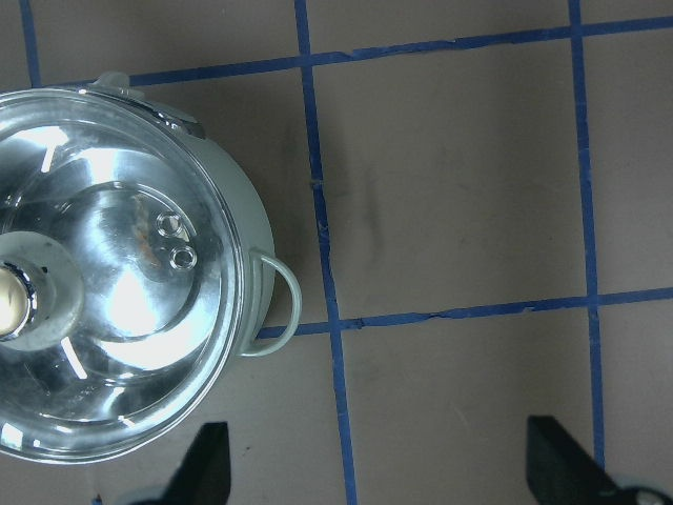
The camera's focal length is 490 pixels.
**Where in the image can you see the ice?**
Not in view

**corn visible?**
No

